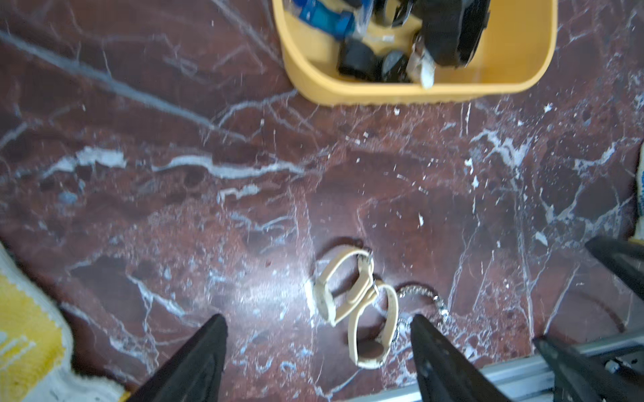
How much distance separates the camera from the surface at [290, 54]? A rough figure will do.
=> 0.14 m.
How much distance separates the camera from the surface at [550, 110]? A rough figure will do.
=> 0.29 m.
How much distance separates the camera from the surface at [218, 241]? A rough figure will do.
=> 0.20 m.
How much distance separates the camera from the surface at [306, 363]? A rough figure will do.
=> 0.23 m.
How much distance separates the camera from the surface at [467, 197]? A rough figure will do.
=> 0.27 m.
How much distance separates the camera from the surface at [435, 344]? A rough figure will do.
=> 0.08 m.
